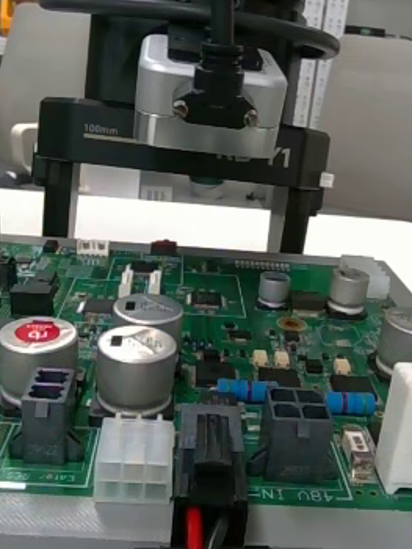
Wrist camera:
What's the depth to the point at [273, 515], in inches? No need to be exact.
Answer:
Somewhere near 5 inches.
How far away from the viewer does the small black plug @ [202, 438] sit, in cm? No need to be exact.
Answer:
Maybe 12 centimeters.
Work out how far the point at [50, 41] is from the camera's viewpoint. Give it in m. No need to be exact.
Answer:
1.80 meters or so.
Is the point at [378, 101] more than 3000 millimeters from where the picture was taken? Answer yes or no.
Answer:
no
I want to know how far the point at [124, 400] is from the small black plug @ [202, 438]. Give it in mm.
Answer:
roughly 28 millimeters
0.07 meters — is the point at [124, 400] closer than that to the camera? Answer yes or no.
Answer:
no
